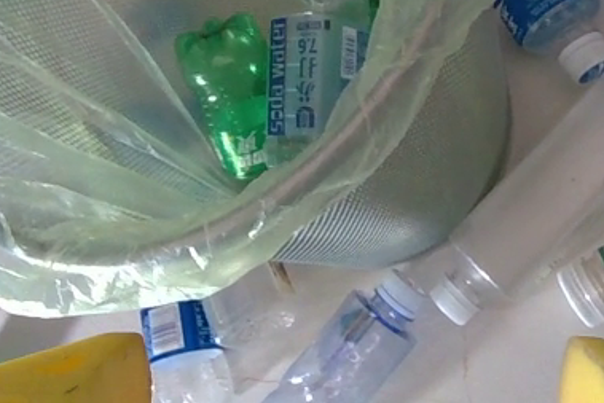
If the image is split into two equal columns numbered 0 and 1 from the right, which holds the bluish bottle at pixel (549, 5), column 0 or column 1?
column 0
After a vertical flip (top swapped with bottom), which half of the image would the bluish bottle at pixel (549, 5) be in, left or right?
right
